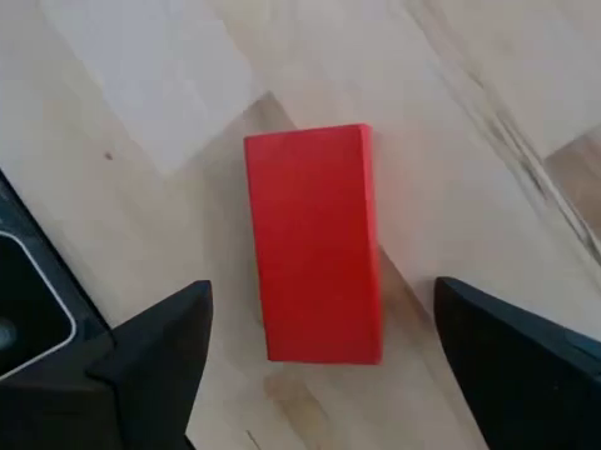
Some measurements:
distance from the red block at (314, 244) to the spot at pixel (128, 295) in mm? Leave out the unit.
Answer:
73
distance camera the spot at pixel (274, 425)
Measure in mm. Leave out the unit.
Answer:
129
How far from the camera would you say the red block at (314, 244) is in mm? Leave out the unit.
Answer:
99
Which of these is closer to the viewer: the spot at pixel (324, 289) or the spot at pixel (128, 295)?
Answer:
spot at pixel (324, 289)
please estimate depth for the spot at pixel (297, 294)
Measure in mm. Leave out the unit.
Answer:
102
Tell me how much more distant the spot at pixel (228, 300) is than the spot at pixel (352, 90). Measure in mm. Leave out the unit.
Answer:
21
